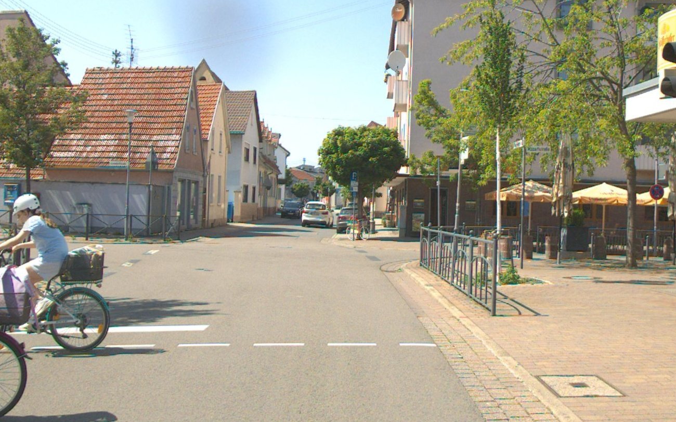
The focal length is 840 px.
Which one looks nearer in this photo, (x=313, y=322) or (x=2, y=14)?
(x=313, y=322)

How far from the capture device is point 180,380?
23.1 ft

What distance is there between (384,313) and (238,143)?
4740cm

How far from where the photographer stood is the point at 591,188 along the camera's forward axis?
113 ft

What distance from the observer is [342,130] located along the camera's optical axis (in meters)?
39.2

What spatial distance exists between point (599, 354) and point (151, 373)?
4220 millimetres

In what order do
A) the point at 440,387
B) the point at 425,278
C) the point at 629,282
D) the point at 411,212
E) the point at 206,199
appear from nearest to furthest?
the point at 440,387
the point at 629,282
the point at 425,278
the point at 411,212
the point at 206,199

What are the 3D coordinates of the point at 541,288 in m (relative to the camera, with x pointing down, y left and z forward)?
(1.26, -3.47, 14.25)

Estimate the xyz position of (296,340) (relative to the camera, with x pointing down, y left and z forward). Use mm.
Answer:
(1310, 440, 8967)

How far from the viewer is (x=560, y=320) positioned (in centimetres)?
1026

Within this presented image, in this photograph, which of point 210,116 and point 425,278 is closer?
point 425,278

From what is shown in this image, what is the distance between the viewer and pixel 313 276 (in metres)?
17.8

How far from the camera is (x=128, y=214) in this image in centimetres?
3411

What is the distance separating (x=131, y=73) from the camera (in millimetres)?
42079

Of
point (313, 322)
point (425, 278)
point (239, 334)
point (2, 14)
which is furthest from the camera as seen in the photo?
point (2, 14)

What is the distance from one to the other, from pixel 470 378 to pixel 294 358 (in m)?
1.80

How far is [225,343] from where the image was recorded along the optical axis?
8849 millimetres

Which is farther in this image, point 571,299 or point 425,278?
point 425,278

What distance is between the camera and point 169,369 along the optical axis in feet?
24.7

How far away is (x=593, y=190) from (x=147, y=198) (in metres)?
18.0

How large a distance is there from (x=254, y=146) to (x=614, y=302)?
5333 centimetres

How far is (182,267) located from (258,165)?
4639 cm

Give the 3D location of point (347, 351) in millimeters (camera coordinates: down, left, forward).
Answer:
(1318, -94, 8309)
